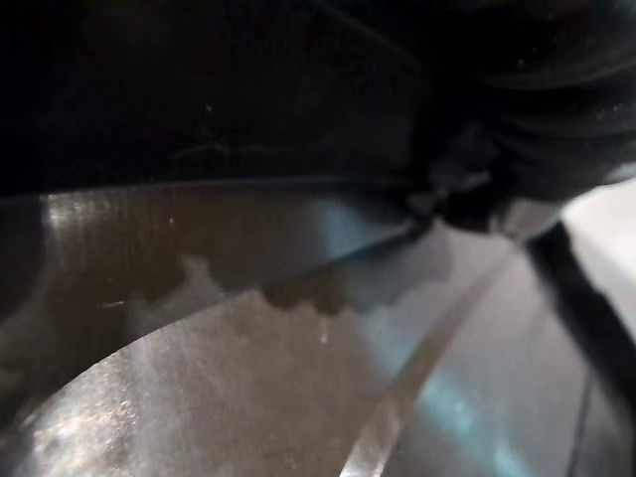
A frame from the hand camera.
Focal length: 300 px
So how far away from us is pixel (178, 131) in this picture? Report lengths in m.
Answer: about 0.062 metres
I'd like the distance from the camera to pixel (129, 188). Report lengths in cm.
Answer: about 6.0 centimetres
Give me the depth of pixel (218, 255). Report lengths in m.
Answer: about 0.066 metres
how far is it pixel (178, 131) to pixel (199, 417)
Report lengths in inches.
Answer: about 2.5 inches
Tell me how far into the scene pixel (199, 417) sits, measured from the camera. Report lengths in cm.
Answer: about 7.1 centimetres
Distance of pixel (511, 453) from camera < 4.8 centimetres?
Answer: no
